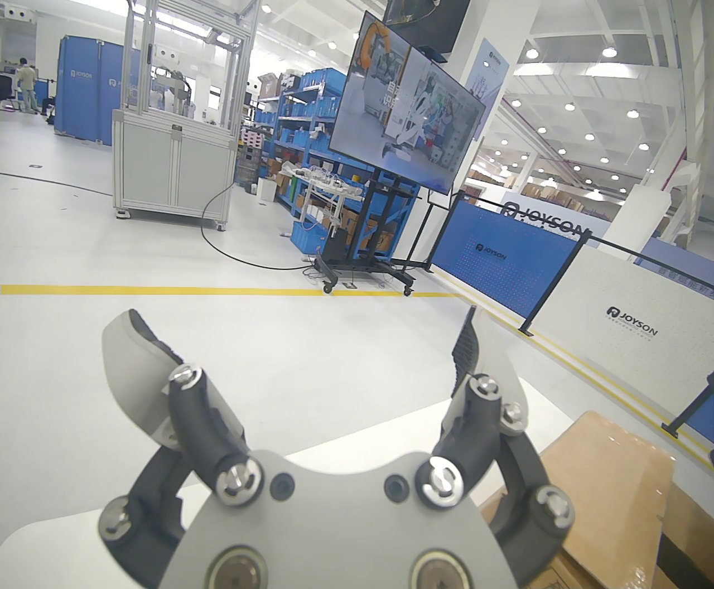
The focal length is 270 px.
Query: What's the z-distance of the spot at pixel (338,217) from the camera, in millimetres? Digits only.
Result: 2600
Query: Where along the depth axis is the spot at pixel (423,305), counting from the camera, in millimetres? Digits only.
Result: 2656
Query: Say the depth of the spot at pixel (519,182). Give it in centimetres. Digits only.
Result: 606.2
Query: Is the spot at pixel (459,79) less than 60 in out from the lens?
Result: no
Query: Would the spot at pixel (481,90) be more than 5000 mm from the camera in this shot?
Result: no
